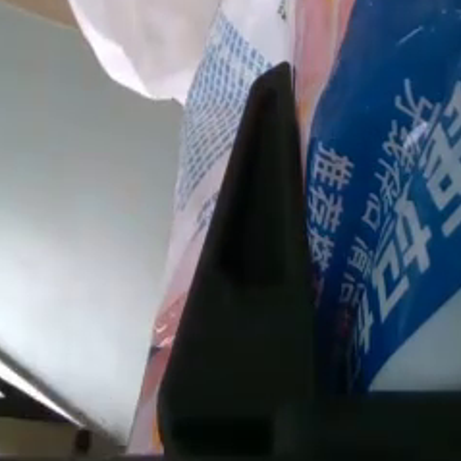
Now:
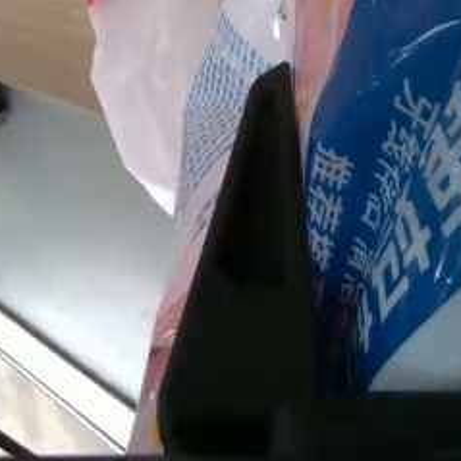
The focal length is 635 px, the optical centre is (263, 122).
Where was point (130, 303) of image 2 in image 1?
[7, 250]
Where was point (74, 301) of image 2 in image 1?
out of view
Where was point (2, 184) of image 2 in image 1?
out of view
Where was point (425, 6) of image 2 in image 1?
on the gripper
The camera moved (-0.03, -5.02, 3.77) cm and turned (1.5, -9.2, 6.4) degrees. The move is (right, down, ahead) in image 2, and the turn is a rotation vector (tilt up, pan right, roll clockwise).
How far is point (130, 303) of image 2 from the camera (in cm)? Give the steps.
Match in image 1: (7, 250)
Lens distortion: small
Without the rotation = (7, 250) rotated by (-1.5, 9.2, -6.4) degrees = (134, 282)
Parallax in y = 282 - 303 = -21 px
Pixels from centre = 282 - 122 = 160 px
Depth = (focal length * move down - pixels from centre * move ahead) / parallax = (635 * (-5.02) - 160 * 3.77) / (-21) = (-3187.7 - 603.2) / (-21) = -3790.9 / (-21) = 180.5 cm
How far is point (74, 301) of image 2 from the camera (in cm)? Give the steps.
Match in image 1: out of view, so can't triangulate
Depth by eye ~ 204.4 cm
